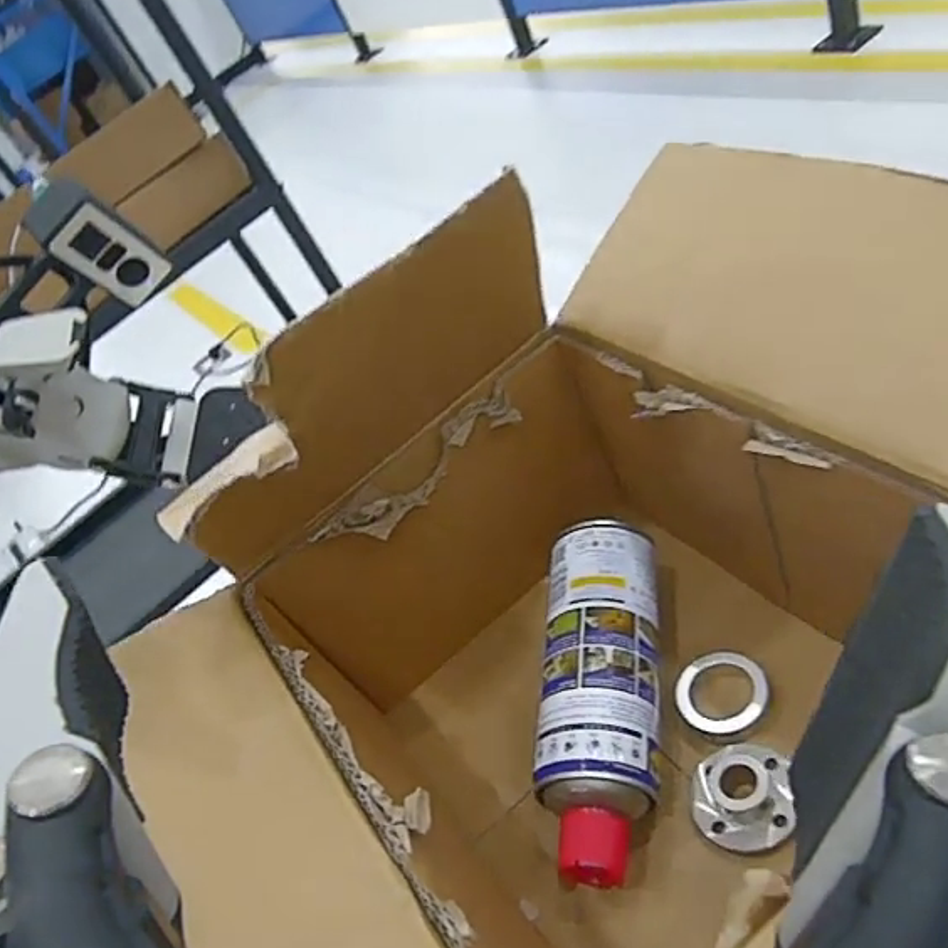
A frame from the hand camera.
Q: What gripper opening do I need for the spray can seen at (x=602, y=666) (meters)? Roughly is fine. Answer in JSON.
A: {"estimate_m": 0.06}
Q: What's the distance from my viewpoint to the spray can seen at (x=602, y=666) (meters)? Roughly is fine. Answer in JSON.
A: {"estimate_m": 0.44}
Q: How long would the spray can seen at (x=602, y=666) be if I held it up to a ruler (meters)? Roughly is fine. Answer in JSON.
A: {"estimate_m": 0.20}
